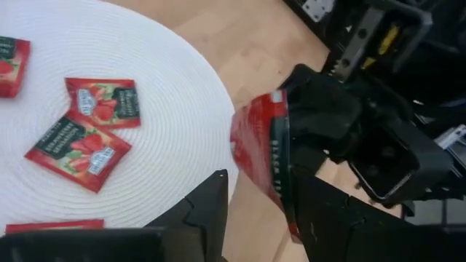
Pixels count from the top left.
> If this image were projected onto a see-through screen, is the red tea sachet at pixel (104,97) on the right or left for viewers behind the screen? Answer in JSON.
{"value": "right"}
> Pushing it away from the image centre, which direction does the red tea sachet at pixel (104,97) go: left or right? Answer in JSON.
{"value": "left"}
